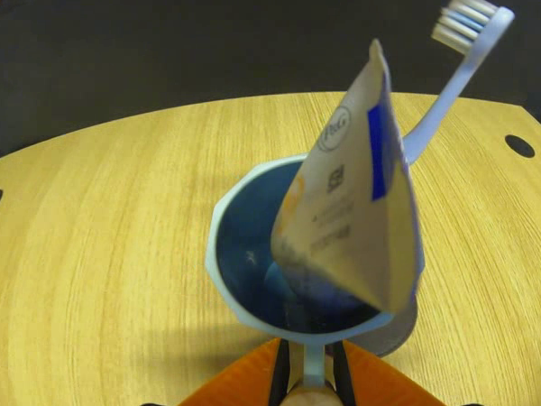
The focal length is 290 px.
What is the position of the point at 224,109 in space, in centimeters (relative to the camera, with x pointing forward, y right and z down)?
(36.6, -6.4, -14.2)

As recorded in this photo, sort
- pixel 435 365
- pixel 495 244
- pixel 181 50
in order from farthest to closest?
1. pixel 181 50
2. pixel 495 244
3. pixel 435 365

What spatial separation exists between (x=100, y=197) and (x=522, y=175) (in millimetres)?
512

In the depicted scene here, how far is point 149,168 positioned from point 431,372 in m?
0.353

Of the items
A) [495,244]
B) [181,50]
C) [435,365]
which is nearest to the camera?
[435,365]

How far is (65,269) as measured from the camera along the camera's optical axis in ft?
0.759

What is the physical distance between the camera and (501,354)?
0.142 m

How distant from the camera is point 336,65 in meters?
0.330

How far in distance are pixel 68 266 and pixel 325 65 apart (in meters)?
0.394

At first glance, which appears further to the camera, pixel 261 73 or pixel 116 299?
pixel 261 73

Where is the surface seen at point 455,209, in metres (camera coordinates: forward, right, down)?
(0.237, 0.178, 0.005)

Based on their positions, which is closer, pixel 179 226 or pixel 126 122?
pixel 179 226

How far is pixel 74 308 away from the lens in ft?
0.670

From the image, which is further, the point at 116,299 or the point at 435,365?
the point at 116,299

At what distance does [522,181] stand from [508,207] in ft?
0.228

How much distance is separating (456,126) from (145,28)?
0.424 m

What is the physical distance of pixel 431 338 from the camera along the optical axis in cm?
16.4

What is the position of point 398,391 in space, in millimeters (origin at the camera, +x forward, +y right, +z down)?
(73, 43, 75)

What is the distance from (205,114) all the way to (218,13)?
0.154m

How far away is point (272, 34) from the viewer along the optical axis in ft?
0.941

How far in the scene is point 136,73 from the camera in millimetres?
312

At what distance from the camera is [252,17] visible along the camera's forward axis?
262 mm

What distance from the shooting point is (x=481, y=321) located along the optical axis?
0.536ft
